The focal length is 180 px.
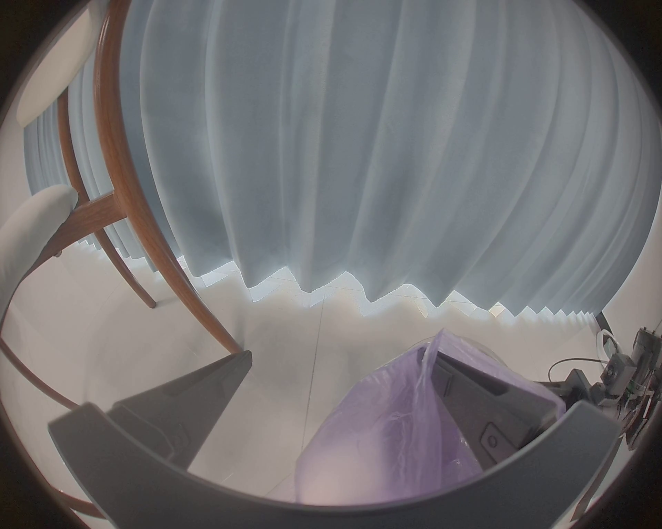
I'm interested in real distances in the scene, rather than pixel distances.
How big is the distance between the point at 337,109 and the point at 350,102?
3.1 centimetres

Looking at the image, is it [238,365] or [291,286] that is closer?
[238,365]

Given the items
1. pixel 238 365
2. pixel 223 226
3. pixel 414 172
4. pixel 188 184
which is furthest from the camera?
pixel 223 226

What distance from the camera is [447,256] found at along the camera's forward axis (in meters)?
0.427

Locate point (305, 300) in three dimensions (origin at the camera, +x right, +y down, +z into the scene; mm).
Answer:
(-73, 105, 511)

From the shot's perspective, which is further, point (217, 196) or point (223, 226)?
point (223, 226)

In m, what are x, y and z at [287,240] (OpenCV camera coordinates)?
(-0.119, -0.065, 0.479)

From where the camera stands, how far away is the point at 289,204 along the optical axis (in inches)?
15.56

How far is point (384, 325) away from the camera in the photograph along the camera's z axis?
1.557ft

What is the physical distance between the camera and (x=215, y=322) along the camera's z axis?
270 millimetres

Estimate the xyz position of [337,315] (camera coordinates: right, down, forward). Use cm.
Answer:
(1.9, 14.1, 48.6)

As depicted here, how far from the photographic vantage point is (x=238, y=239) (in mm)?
374

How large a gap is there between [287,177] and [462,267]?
18.99 inches

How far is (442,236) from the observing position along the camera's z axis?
420 mm

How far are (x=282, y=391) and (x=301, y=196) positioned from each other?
1.324 ft

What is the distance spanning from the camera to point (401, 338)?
448mm

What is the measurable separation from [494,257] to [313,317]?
565 mm

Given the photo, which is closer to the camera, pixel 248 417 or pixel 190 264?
pixel 248 417

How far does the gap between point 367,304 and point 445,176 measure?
394 millimetres

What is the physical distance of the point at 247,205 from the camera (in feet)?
1.138

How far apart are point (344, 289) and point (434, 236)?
30.5 centimetres

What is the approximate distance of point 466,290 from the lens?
1.703ft

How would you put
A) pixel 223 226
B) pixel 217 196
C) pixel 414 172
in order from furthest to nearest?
1. pixel 223 226
2. pixel 217 196
3. pixel 414 172
